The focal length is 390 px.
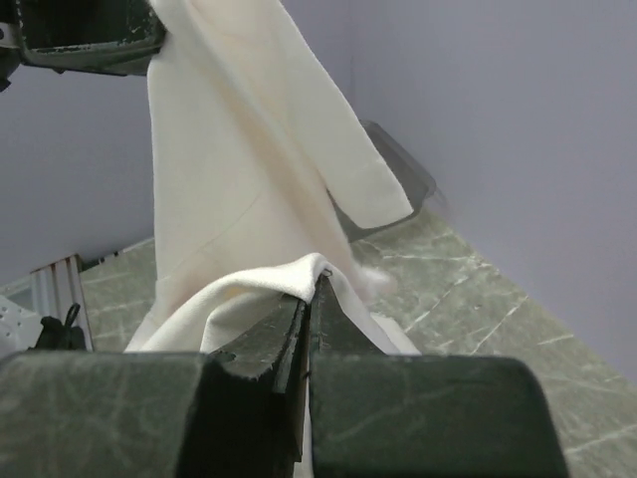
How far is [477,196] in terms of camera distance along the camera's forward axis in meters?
0.71

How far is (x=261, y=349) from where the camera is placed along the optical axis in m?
0.08

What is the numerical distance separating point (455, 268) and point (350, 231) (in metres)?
0.22

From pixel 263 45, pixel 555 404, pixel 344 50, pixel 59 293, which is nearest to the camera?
pixel 263 45

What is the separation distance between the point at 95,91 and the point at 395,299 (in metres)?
0.64

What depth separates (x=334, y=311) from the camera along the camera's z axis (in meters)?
0.10

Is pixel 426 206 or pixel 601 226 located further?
pixel 426 206

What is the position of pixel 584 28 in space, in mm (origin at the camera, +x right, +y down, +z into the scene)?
(296, -238, 442)

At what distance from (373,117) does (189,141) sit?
81.1cm

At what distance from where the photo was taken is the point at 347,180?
0.562ft

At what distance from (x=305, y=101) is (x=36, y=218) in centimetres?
80.6

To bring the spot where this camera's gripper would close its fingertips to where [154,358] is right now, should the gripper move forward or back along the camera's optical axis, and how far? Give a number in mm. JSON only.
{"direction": "back", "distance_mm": 115}

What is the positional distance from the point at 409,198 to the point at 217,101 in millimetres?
760

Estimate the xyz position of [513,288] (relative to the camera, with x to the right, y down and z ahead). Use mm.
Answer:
(339, 93, 706)

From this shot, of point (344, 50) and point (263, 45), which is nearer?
point (263, 45)

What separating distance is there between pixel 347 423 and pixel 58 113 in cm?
80.5

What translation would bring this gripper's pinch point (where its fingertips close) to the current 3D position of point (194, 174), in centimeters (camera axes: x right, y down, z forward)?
(-4.8, -4.4, 0.9)

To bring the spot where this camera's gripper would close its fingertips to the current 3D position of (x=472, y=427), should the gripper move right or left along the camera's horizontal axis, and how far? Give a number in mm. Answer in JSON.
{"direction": "right", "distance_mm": 17}

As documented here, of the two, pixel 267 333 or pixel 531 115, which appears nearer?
pixel 267 333

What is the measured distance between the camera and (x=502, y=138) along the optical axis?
1.999ft

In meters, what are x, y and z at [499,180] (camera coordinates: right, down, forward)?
(0.289, -0.094, 0.651)

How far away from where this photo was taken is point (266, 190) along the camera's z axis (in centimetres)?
16.8

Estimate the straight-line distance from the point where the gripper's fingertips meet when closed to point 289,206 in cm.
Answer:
4.1

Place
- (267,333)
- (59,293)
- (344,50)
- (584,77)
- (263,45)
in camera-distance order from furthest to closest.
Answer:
(344,50) > (59,293) > (584,77) > (263,45) > (267,333)

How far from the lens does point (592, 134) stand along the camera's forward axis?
0.48m

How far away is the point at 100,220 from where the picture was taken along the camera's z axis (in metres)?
0.82

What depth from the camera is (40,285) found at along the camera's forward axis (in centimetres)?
78.4
